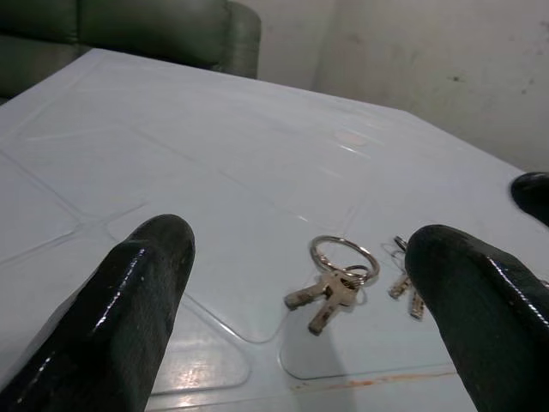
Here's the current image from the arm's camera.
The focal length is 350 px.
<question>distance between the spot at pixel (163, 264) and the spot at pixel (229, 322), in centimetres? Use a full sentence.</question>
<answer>The spot at pixel (229, 322) lies at a distance from the spot at pixel (163, 264) of about 7.9 cm.</answer>
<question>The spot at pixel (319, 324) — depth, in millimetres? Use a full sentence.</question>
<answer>The range from the camera to the spot at pixel (319, 324) is 156 mm.</answer>
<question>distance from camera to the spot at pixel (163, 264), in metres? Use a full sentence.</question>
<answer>From the lens, the spot at pixel (163, 264) is about 0.077 m away.</answer>
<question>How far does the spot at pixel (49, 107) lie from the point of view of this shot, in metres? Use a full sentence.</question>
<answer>The range from the camera to the spot at pixel (49, 107) is 0.325 m.</answer>
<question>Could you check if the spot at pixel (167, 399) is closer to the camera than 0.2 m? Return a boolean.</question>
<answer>True</answer>
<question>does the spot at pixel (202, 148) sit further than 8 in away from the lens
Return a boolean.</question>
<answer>True</answer>
